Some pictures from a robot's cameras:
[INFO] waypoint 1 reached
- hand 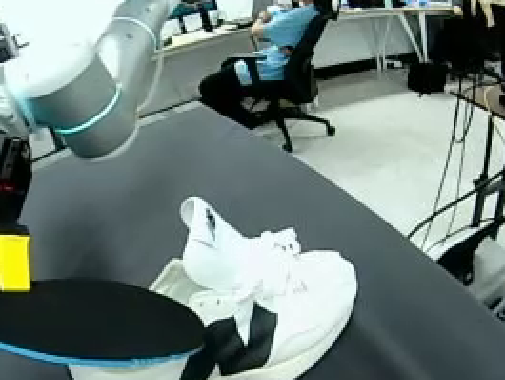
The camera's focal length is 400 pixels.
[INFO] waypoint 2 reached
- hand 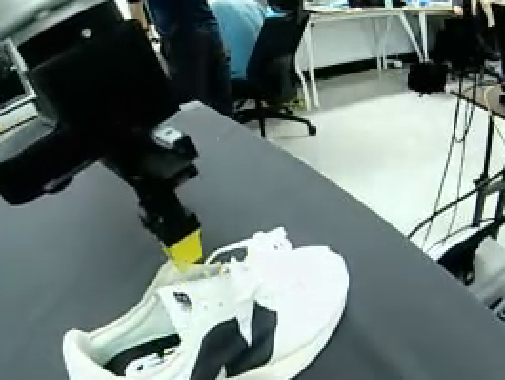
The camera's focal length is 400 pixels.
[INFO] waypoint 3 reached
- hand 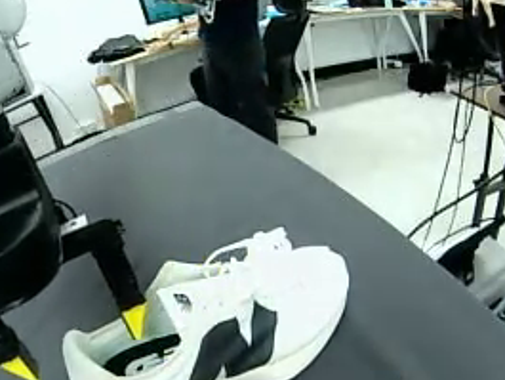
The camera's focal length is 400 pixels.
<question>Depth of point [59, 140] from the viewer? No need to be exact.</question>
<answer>118 inches</answer>
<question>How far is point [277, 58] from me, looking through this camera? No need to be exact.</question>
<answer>91 inches</answer>
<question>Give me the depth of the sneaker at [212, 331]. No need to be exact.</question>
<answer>12 inches</answer>
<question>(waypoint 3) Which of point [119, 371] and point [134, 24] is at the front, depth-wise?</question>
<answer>Point [119, 371]</answer>
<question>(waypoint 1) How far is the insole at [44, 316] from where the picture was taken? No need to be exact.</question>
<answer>8 inches</answer>
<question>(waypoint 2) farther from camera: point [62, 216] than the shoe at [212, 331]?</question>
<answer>Yep</answer>
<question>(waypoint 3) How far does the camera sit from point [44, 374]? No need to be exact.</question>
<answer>15 inches</answer>
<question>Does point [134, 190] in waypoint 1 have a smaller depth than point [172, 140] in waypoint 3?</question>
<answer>Yep</answer>
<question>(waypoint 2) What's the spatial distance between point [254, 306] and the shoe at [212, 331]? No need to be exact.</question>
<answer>2 inches</answer>
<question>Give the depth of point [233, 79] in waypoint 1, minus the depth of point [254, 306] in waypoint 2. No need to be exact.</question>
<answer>88 inches</answer>
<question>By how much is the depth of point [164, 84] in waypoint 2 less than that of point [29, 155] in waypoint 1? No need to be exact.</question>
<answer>3 inches</answer>
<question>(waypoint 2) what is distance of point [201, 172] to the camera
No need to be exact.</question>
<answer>29 inches</answer>
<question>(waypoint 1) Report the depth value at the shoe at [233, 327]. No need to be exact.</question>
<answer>12 inches</answer>
